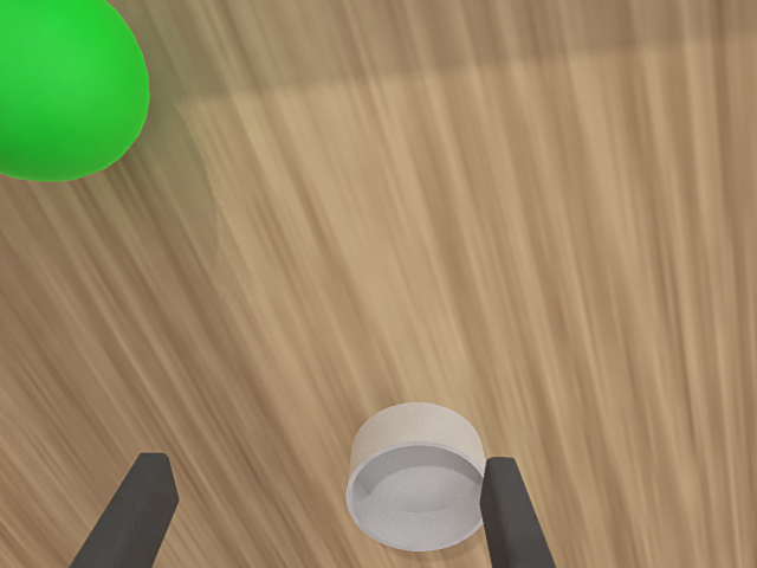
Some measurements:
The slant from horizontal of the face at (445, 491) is 0°.
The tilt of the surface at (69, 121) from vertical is 40°.
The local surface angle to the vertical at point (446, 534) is 0°.
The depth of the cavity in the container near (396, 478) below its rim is 0.5 in.
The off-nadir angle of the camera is 24°.
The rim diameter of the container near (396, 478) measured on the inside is 1.5 in.
